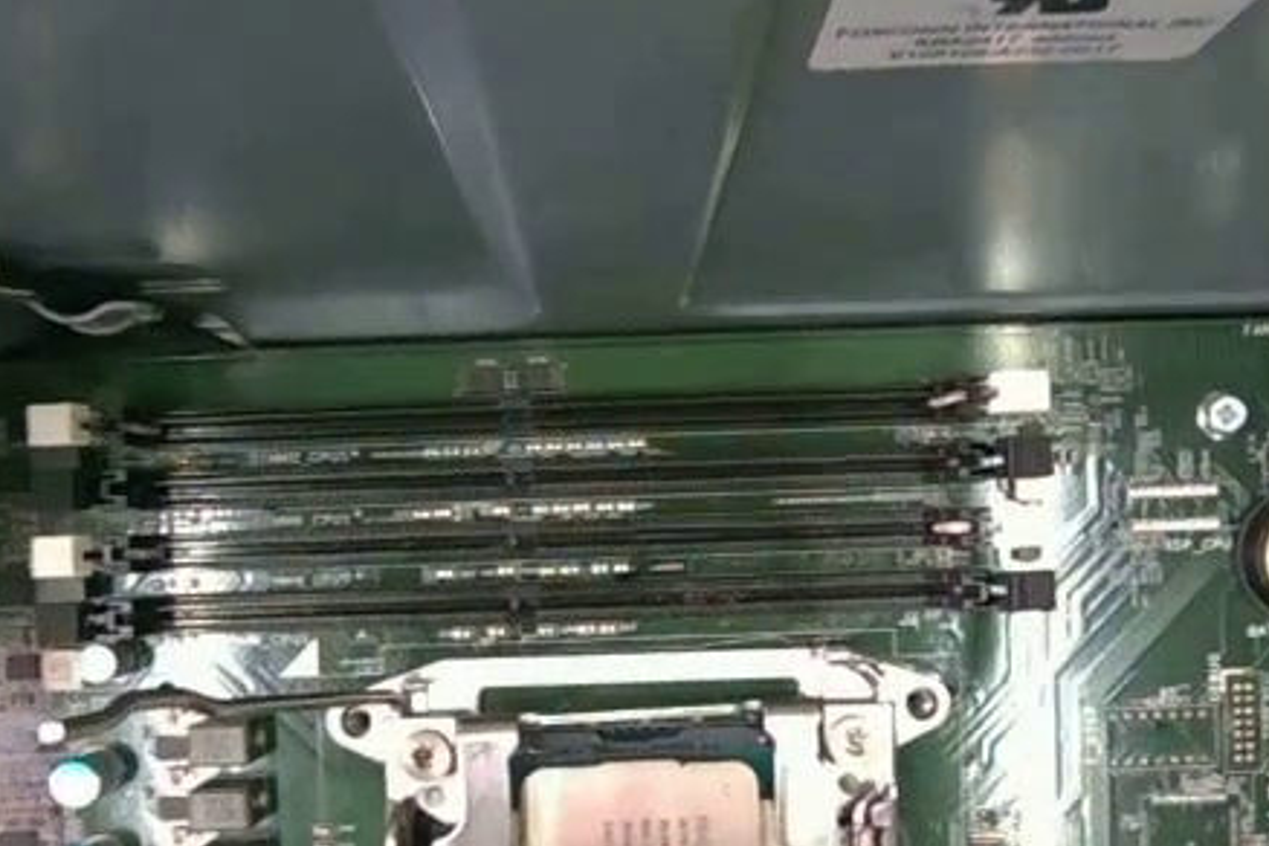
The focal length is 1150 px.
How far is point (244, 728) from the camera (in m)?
0.187
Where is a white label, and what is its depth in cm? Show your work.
Pixel: (1015, 10)
Endpoints: (826, 18), (1245, 7)
Size in the image = √((1245 - 826)² + (18 - 7)²) = 419 px
Actual size ≈ 3.0 cm
Distance from the camera = focal length × actual size / size in the image = 1150 × 3.0 / 419 = 8.2 cm
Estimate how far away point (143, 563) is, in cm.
18.6
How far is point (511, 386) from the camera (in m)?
0.192
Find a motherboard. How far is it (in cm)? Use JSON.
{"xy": [212, 748], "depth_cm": 18.7}
